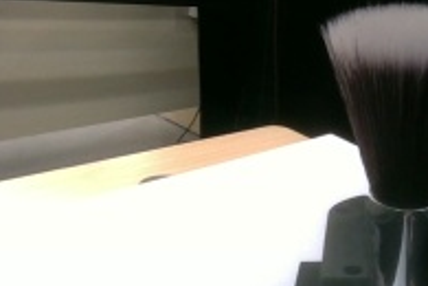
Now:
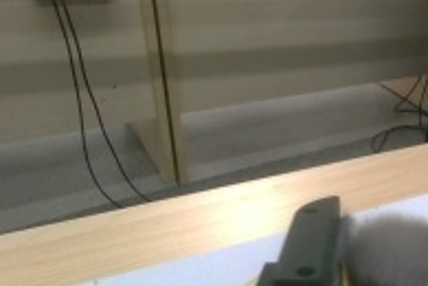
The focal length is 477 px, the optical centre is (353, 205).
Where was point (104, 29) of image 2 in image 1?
out of view
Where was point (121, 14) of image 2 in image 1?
out of view
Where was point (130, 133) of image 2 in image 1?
out of view
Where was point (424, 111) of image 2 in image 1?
hidden
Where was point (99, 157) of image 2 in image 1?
out of view
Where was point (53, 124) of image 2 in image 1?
out of view
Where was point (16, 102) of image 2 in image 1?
out of view
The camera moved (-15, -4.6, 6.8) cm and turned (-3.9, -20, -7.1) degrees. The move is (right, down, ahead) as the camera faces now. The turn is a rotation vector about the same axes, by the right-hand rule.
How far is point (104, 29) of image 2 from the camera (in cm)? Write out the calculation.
Match in image 1: out of view, so can't triangulate
Depth by eye ≈ 117.1 cm
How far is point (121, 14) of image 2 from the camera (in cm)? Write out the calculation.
Match in image 1: out of view, so can't triangulate
Depth by eye ≈ 117.9 cm
